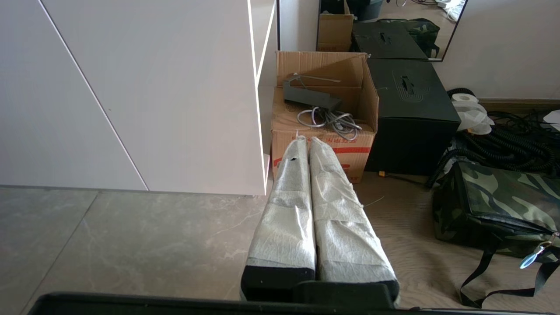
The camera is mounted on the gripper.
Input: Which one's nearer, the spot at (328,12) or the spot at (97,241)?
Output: the spot at (97,241)
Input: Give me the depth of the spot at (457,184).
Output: approx. 0.779 m
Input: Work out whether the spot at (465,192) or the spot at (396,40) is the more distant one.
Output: the spot at (396,40)
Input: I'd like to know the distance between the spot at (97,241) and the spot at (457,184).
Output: approx. 1.074 m
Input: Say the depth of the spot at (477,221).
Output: approx. 0.719 m
